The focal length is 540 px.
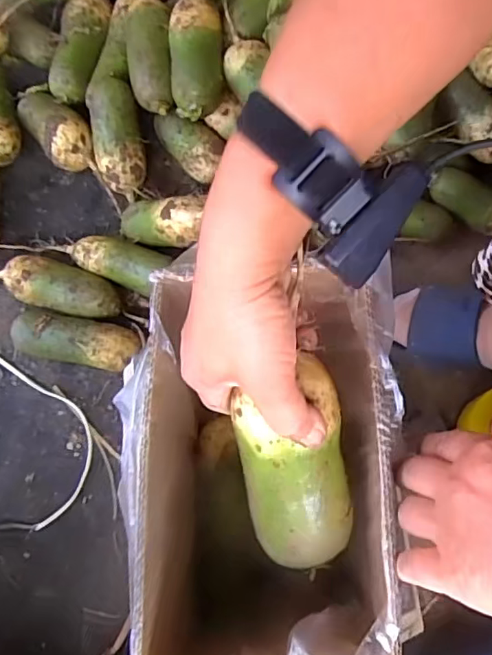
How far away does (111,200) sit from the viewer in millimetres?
753

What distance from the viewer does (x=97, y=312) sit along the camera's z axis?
2.245 feet

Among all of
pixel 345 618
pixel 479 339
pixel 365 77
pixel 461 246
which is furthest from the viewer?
pixel 461 246

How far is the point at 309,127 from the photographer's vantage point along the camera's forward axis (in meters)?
0.24

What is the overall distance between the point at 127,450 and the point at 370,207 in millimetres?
203

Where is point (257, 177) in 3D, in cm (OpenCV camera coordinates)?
(0.6, -7.0, 25.0)

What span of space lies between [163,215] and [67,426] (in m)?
0.29

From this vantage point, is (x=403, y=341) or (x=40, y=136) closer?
(x=403, y=341)

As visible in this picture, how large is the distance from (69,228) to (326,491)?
22.03 inches

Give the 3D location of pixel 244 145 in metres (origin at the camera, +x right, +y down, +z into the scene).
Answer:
(0.000, -0.084, 0.248)

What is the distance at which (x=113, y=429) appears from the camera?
2.241 ft

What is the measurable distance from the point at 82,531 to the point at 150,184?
45.3cm

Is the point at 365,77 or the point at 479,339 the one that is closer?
the point at 365,77

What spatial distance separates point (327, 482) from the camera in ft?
1.09

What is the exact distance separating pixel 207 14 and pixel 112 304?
1.241 feet

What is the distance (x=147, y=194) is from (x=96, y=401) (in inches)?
10.92

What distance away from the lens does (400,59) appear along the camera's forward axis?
0.740 feet

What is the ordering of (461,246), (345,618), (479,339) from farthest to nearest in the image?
(461,246) → (479,339) → (345,618)

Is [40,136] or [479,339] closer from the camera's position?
[479,339]

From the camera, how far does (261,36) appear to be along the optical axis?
0.68 meters

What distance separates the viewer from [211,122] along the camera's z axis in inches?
28.77

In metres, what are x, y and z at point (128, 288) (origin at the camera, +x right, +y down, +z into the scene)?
(-0.150, -0.051, 0.703)

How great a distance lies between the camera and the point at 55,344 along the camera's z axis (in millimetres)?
664
